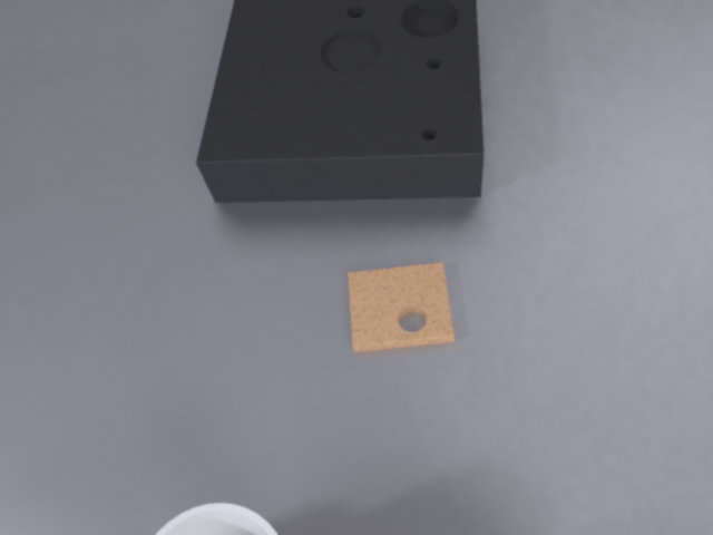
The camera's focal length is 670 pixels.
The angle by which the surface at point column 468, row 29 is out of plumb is 90°.
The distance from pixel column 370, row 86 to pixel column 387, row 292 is 15.7 centimeters.
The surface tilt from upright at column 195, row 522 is 7°.
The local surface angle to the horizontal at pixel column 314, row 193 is 90°.
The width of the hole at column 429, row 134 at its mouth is 1.1 centimeters.
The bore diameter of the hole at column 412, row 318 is 1.9 centimeters.
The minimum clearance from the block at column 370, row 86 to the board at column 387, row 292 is 6.0 centimeters.
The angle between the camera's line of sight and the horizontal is 58°.
